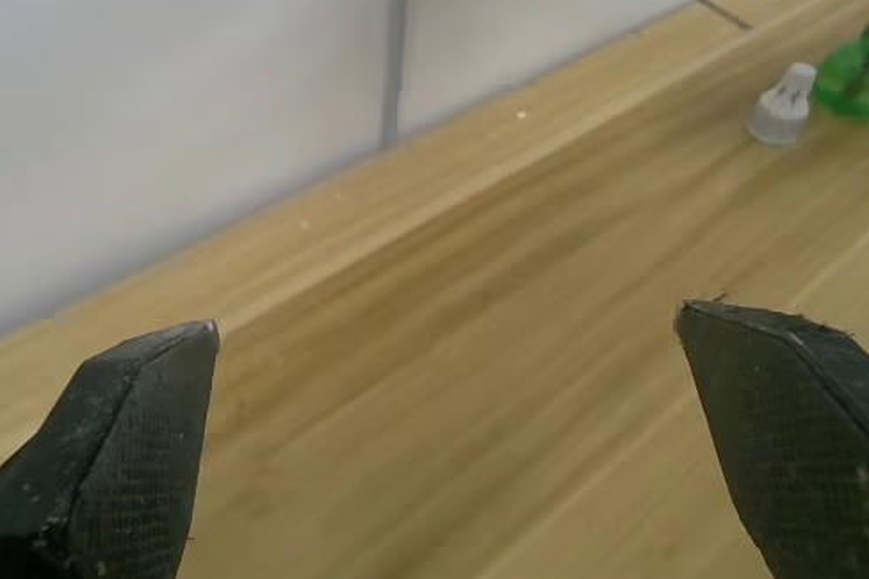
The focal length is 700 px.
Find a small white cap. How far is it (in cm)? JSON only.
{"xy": [784, 106], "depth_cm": 38.5}
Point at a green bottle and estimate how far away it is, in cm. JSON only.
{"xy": [864, 66], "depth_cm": 39.7}
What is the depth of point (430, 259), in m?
0.333
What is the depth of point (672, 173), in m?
0.378
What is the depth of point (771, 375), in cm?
8.0
